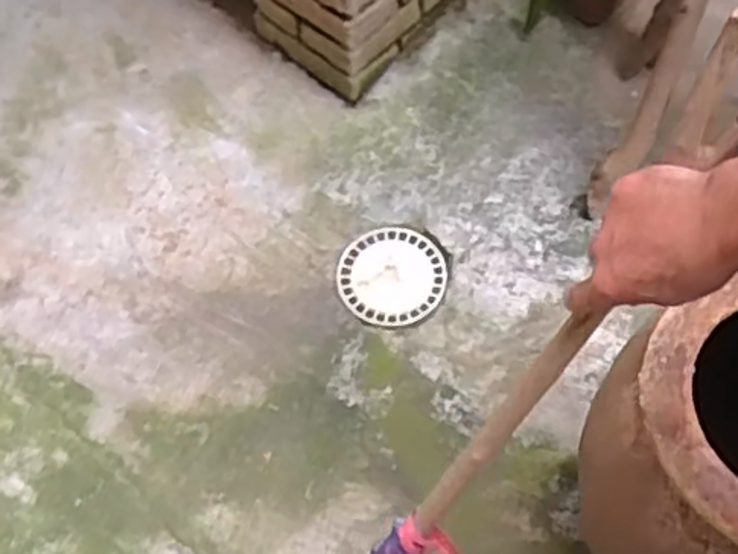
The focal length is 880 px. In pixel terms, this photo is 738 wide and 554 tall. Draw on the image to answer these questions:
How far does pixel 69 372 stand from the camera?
4.062ft

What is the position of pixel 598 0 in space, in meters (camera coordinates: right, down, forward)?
(0.355, -0.427, 1.349)

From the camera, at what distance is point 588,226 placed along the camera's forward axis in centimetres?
130.8

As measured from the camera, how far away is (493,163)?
1359mm

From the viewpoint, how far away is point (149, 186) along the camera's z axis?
1.364 metres

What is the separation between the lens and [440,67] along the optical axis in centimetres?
140.9

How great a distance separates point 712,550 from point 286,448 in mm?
657

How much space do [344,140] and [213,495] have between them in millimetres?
578

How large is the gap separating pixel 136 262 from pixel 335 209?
310 mm

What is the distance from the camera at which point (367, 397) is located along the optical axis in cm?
124.3

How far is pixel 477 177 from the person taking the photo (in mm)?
1359

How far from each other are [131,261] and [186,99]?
11.08 inches

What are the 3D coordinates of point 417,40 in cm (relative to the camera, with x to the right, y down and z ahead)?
(7.8, -38.0, 141.1)

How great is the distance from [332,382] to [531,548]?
13.88 inches

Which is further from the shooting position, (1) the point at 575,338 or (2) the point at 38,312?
(2) the point at 38,312

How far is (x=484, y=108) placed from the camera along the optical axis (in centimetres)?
138.7

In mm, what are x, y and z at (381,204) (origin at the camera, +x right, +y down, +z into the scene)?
(19, -113, 1369)

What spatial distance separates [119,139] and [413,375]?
23.21 inches

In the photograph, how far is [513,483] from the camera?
3.827 feet

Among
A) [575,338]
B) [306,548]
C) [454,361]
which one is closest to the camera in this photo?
[575,338]

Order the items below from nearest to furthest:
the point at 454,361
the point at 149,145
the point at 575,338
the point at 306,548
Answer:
the point at 575,338
the point at 306,548
the point at 454,361
the point at 149,145

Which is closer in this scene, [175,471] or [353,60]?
[175,471]
